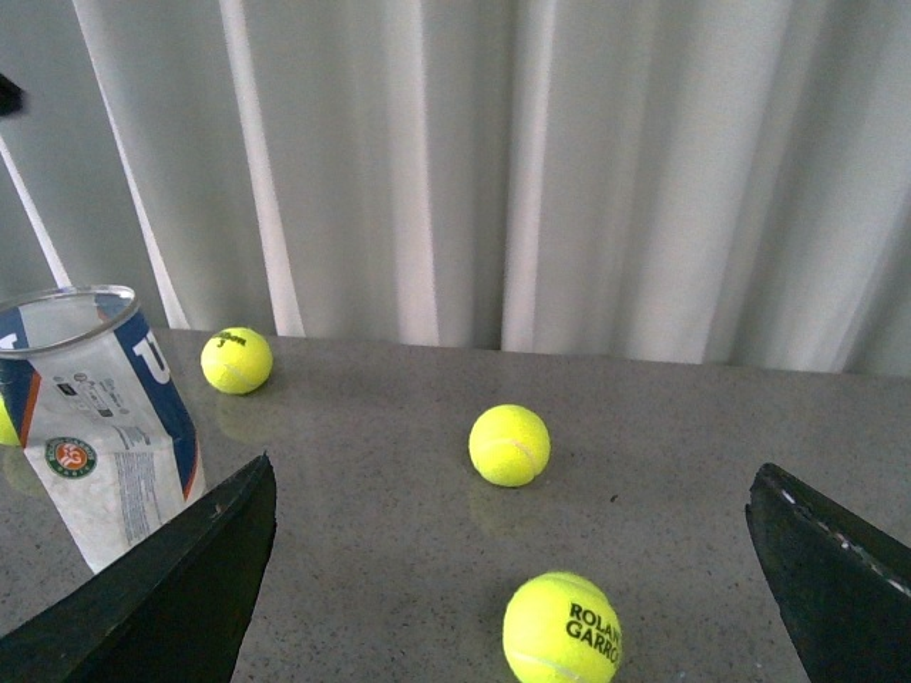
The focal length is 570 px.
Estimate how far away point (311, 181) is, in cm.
59.6
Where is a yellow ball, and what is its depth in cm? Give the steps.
Position in the image: (561, 625)
Edge pixels: (504, 627), (619, 627)
Span in the image = 619 - 504 = 115 px
Actual span ≈ 6.4 cm
Depth = focal length · actual span / span in the image = 570 · 6.4 / 115 = 31.7 cm
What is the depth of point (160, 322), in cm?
73.4
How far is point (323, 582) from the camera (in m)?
0.399
